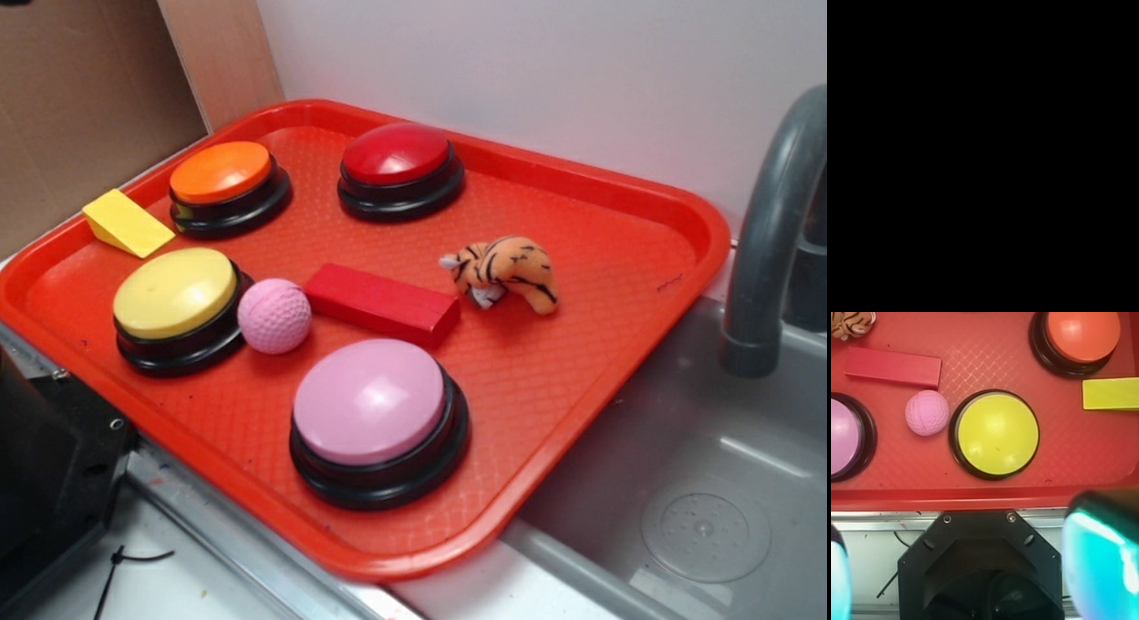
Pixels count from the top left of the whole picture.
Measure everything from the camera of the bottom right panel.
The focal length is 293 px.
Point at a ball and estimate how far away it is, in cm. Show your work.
Location: (926, 412)
Endpoints: (927, 390), (927, 436)
Size in the image = 436 − 390 = 46 px
Physical size ≈ 4.0 cm
Distance from the camera = focal length × physical size ÷ size in the image = 293 × 4.0 ÷ 46 = 25.5 cm
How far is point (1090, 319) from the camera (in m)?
0.257
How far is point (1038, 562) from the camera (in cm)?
26.0
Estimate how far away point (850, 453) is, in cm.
25.8
